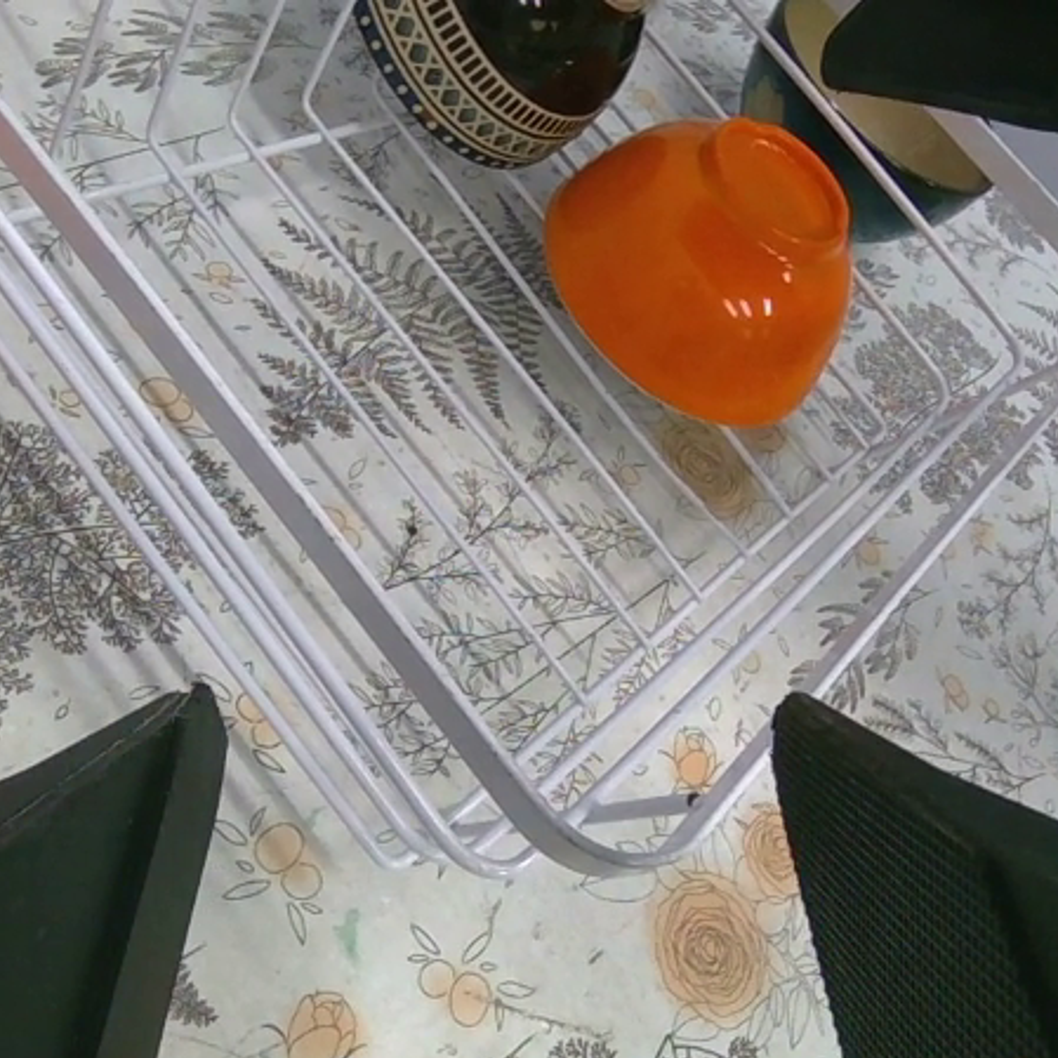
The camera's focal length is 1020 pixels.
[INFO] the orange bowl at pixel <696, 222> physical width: 102 millimetres.
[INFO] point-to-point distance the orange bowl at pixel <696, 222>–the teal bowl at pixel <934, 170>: 165 millimetres.
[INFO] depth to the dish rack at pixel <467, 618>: 302 millimetres.
